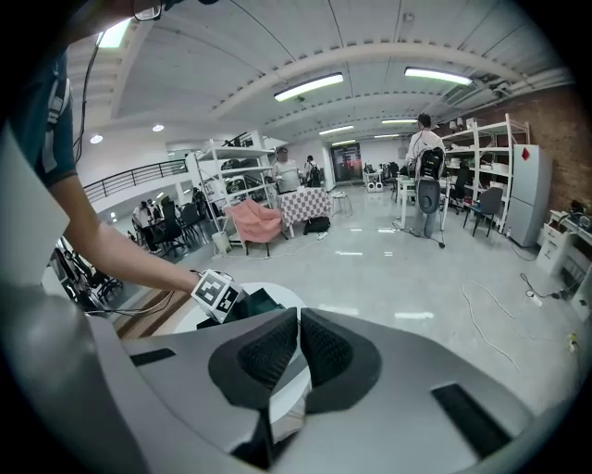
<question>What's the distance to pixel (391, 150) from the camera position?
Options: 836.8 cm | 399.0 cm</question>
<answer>836.8 cm</answer>
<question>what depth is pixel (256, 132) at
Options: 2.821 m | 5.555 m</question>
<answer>5.555 m</answer>
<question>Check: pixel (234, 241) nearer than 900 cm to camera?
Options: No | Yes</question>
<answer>Yes</answer>
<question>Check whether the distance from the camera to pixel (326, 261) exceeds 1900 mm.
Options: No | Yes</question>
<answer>Yes</answer>
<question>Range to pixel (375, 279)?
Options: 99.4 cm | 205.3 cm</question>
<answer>205.3 cm</answer>
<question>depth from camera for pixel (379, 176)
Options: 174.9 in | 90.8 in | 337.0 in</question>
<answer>337.0 in</answer>
